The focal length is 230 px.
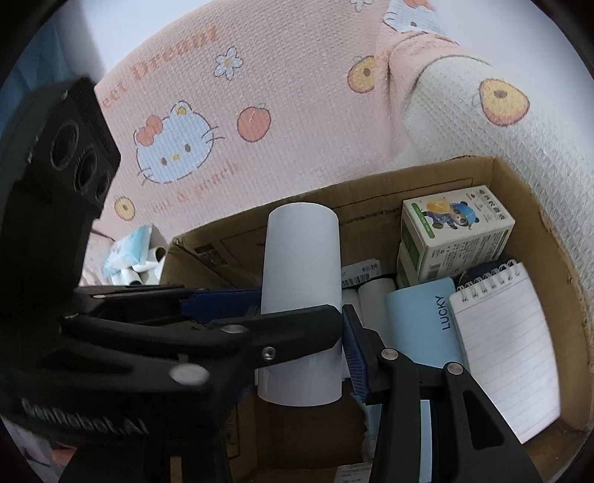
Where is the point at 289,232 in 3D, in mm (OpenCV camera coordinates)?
(-3, -9, 111)

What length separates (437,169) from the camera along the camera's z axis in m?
0.136

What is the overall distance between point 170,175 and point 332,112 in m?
0.345

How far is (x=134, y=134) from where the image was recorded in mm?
327

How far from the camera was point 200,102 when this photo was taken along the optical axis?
0.327m

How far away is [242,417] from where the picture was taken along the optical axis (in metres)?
0.175

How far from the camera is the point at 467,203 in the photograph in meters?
0.131

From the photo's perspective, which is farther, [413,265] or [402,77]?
[402,77]

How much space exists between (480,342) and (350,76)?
0.393 metres

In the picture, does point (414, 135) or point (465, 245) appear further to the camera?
point (414, 135)

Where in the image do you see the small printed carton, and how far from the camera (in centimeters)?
[457,234], 12.0 centimeters

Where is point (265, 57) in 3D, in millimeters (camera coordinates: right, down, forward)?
(-52, -322, 280)

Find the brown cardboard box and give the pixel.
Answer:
[527,223]

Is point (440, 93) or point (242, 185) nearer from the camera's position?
point (440, 93)

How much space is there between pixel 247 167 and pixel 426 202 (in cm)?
35.0

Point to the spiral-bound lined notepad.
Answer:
[509, 346]

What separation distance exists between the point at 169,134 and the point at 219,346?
1.479 ft

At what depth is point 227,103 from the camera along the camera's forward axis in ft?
1.106

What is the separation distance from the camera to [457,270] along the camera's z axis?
0.479 feet

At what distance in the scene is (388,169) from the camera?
36.6 centimetres
